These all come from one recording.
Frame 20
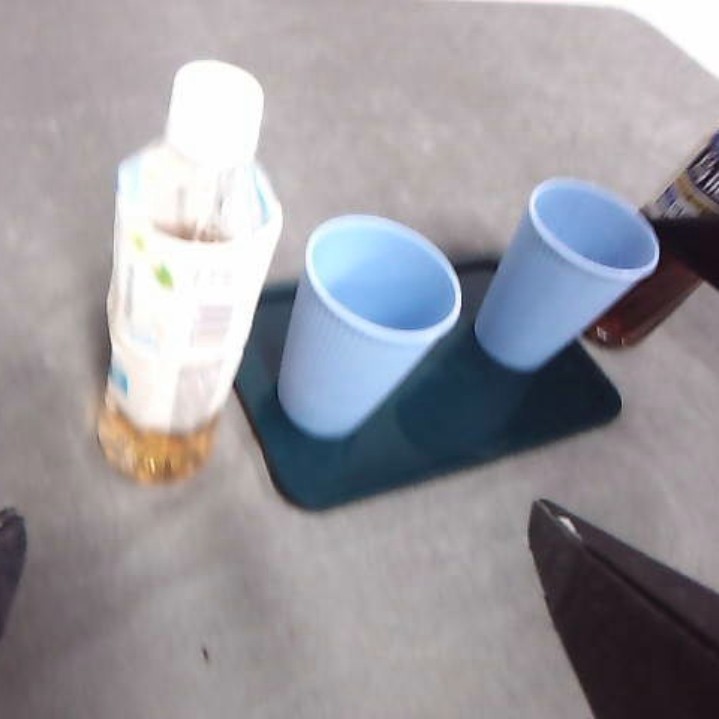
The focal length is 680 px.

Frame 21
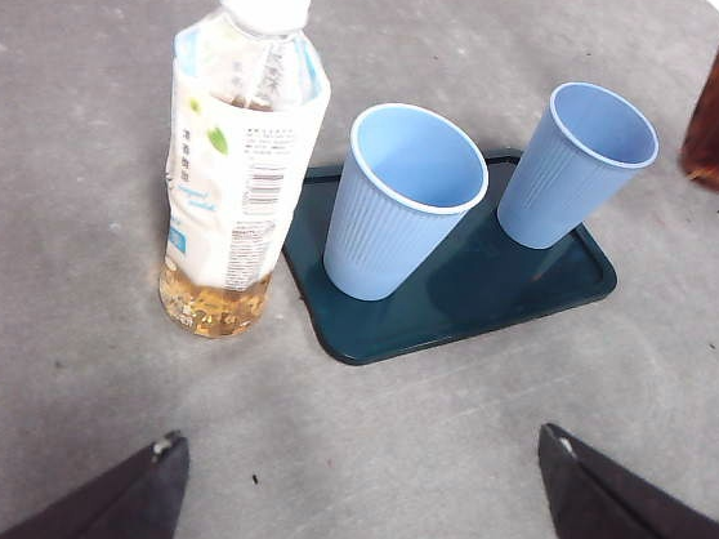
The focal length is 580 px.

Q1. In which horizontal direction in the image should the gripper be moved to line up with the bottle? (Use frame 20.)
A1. left

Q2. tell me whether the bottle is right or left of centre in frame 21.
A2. left

